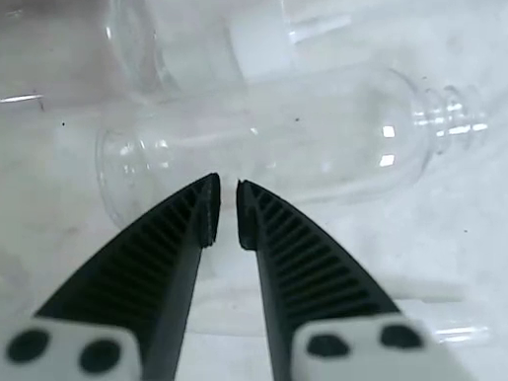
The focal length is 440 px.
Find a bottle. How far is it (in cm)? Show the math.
Position in the image: (355, 131)
Edges: (99, 179), (480, 109)
Apparent span = sqrt((480 - 99)^2 + (179 - 109)^2) = 387 px
Actual span ≈ 13.6 cm
Depth = focal length * actual span / apparent span = 440 * 13.6 / 387 = 15.5 cm
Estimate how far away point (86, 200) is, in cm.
16.6
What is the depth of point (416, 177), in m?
0.162
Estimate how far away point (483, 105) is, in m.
0.151
